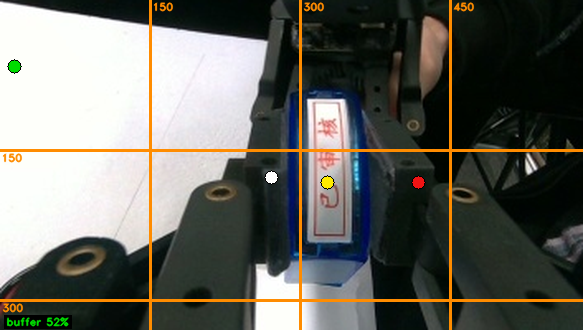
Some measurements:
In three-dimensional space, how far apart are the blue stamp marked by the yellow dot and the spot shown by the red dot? 2.7 cm
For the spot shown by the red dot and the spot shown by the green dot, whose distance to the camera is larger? the spot shown by the green dot
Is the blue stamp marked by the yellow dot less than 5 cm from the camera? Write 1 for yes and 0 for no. 0
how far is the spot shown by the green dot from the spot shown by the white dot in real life 46.0 cm
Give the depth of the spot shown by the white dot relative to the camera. 8.8 cm
